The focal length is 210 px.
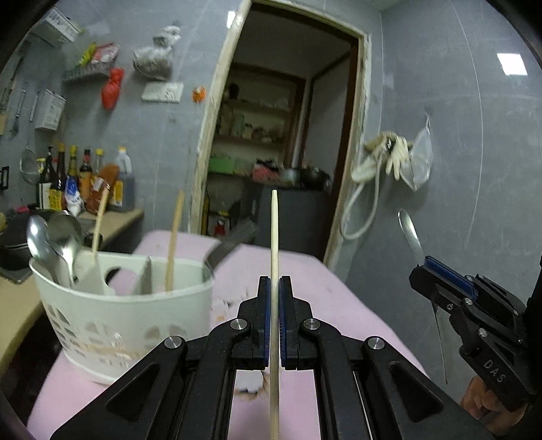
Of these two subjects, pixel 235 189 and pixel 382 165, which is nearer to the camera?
pixel 382 165

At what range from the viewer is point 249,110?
2.01 meters

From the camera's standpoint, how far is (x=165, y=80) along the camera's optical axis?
648 millimetres

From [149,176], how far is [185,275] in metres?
0.74

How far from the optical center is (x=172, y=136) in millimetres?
738

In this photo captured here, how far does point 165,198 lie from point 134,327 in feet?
2.55

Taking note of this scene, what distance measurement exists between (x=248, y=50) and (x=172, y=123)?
66.40 inches

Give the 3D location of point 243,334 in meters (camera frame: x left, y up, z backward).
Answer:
(0.011, -0.045, -0.073)

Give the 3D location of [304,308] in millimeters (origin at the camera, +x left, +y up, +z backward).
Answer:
(-15, -41, -90)

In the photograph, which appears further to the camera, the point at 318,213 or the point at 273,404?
the point at 318,213

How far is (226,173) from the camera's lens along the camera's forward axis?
6.513ft

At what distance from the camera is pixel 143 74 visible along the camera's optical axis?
0.58 metres

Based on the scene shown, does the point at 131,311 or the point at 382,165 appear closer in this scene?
the point at 131,311

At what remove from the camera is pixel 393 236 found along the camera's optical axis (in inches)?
32.74

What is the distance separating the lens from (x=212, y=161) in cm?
187.6

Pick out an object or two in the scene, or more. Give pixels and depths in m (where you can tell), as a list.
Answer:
- wooden chopstick [273,238]
- pink floral tablecloth [325,293]: 0.394 m

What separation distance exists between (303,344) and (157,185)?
0.87m

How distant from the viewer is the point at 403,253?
0.76 metres
